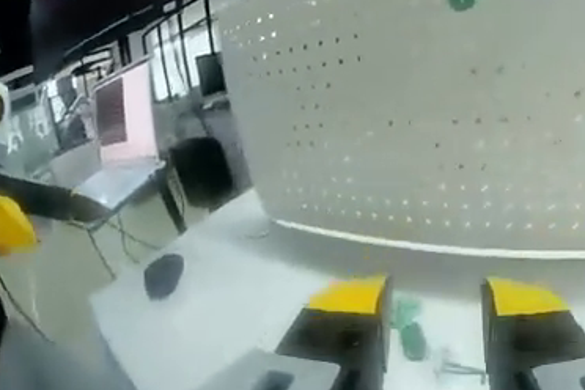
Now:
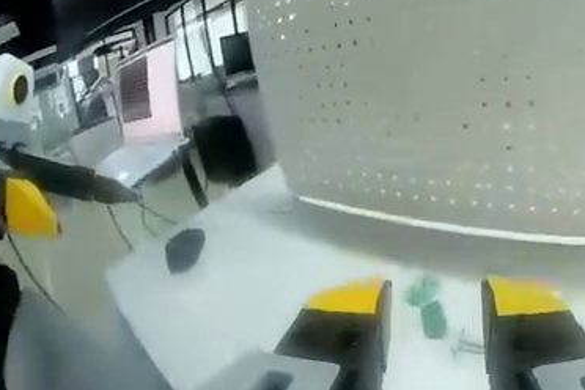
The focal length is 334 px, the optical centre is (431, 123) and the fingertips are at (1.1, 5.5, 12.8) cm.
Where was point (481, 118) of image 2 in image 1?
[456, 136]
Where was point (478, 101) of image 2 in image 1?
[452, 118]
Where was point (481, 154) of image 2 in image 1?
[457, 172]
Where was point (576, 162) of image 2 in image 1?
[554, 176]
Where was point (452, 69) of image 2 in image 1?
[424, 87]
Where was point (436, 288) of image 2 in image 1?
[415, 310]
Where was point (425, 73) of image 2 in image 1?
[398, 91]
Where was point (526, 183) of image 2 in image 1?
[504, 199]
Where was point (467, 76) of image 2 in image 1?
[441, 92]
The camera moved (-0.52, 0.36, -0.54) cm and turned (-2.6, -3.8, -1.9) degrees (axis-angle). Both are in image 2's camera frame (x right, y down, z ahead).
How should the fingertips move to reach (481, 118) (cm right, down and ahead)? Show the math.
Same point in image 1: (456, 136)
Lens distortion: small
With the camera's turn undone = (456, 136) rotated by (2.6, 3.8, 1.9) degrees = (478, 122)
Shift in y = 122 - 118 = 4 px, too small to triangulate
Depth ≈ 36.4 cm
Right of the camera = (x - centre x) · depth / focal length = (481 - 431) · 36.4 / 334 = 5.4 cm
Down from the camera = (y - centre y) · depth / focal length = (118 - 123) · 36.4 / 334 = -0.5 cm
From the fingertips = (right, down, depth) - fingertips = (5.4, -0.5, 36.4) - (1.1, 5.5, 12.8) = (4.3, -6.0, 23.6) cm
Between the fingers? no
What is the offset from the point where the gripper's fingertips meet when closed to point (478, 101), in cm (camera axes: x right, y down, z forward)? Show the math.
Same point in image 1: (452, 118)
Lens distortion: small
With the camera's turn undone = (452, 118) rotated by (2.6, 3.8, 1.9) degrees = (475, 104)
Shift in x = 475 - 478 = -3 px, too small to triangulate
Depth ≈ 35.9 cm
Right of the camera = (x - centre x) · depth / focal length = (478 - 431) · 35.9 / 334 = 5.1 cm
Down from the camera = (y - centre y) · depth / focal length = (101 - 123) · 35.9 / 334 = -2.4 cm
From the fingertips = (right, down, depth) - fingertips = (5.1, -2.4, 35.9) - (1.1, 5.5, 12.8) = (4.0, -7.9, 23.1) cm
Between the fingers? no
